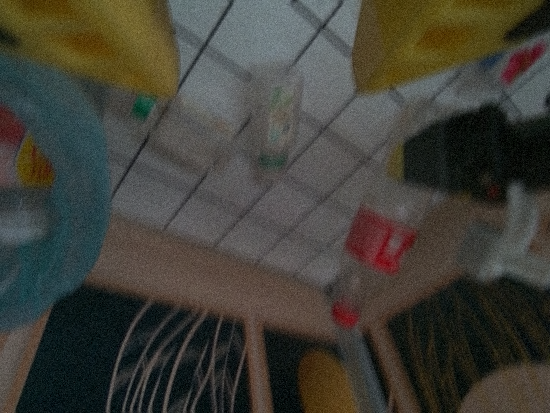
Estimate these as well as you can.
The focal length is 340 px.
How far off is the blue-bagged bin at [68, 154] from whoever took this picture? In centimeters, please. 15 cm
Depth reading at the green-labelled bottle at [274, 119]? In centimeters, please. 41 cm
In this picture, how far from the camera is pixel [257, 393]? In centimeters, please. 54 cm
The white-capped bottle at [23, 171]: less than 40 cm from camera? Yes
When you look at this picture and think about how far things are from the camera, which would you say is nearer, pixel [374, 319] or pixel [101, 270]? Pixel [101, 270]
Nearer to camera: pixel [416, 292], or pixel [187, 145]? Pixel [187, 145]
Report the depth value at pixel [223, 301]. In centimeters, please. 62 cm
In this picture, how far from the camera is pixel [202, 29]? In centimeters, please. 38 cm
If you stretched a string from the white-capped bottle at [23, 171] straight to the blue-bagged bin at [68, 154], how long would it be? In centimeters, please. 10 cm
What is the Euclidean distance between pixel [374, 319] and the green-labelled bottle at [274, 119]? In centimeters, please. 54 cm
